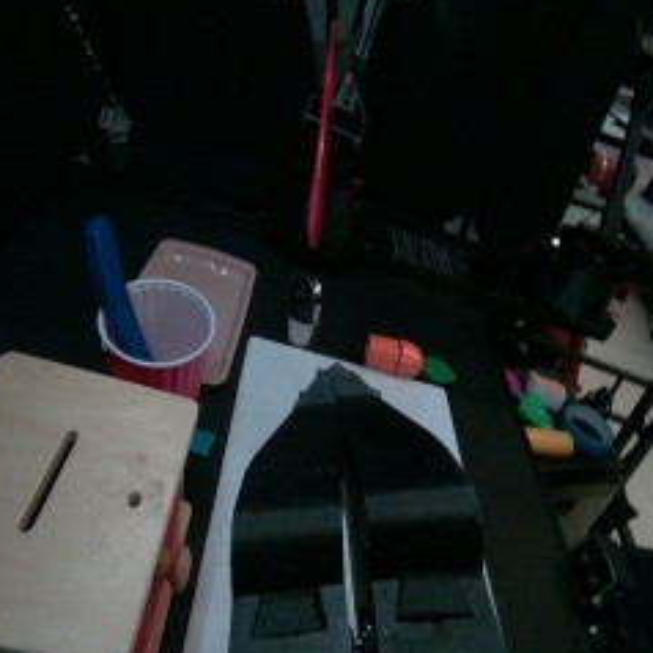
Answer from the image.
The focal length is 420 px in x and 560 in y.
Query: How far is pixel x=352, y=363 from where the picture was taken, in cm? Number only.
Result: 58.8
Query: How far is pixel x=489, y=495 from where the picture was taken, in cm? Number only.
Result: 49.7
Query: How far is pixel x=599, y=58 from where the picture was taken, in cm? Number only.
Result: 76.4
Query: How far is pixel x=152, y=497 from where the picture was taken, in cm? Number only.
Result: 26.1
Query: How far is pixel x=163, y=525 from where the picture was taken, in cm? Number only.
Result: 25.3
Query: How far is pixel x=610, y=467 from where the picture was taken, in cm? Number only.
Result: 83.7
